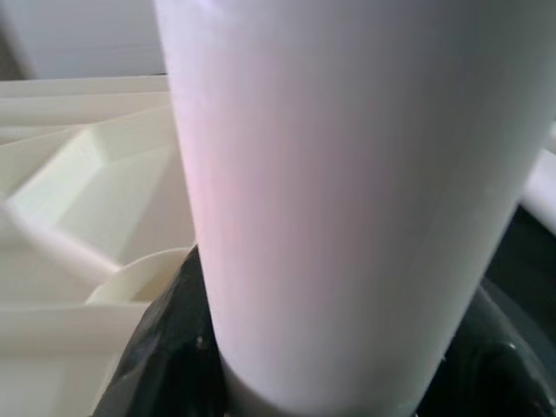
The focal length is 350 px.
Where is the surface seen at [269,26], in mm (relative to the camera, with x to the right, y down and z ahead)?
(-1, -19, 38)

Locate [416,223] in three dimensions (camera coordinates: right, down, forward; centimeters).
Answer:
(1.8, 0.3, 4.6)

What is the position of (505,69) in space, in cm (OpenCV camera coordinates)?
(2.5, -1.5, 3.8)

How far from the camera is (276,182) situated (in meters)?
0.045

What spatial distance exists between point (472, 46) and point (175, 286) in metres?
0.058

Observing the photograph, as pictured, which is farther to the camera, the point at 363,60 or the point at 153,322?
the point at 153,322

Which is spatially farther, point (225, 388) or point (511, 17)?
point (225, 388)

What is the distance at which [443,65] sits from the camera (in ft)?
0.121

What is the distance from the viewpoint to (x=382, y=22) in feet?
0.117

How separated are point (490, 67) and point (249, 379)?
0.178 feet

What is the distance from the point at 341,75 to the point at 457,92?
0.013 metres

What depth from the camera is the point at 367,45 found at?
36mm

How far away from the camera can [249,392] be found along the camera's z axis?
0.188ft

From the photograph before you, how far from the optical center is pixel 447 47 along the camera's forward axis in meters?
0.036

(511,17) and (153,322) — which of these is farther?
(153,322)

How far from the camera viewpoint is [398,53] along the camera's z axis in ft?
0.119

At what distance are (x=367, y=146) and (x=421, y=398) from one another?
0.046 meters

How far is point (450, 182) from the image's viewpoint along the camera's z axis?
0.044m

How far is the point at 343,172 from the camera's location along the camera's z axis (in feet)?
0.140

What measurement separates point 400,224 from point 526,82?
2.1cm
